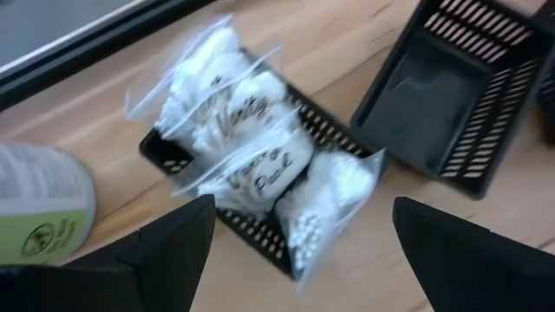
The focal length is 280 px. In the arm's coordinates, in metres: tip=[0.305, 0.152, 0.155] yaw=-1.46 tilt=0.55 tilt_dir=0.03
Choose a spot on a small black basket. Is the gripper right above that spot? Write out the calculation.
Small black basket: at (259, 238)
Spot straight below the gripper: (287, 212)
Gap right in the picture ≈ -0.020 m
Gap up in the picture ≈ -0.020 m
Picture right, in the arm's axes = (cos(yaw), sin(yaw)) = (cos(-1.46), sin(-1.46)) = (0.111, -0.994)
Picture up, in the arm's axes = (-sin(yaw), cos(yaw)) = (0.994, 0.111)
Move = gap right × picture right + gap up × picture up = -0.020 × (0.111, -0.994) + (-0.020) × (0.994, 0.111) = (-0.022, 0.018) m
Target = tip + move = (0.305, 0.152) + (-0.022, 0.018) = (0.283, 0.170) m
Distance to move = √((-0.022)² + 0.018²) = 0.028 m
Lined up (within 0.02 m)? 0.028 ≥ 0.02, so no
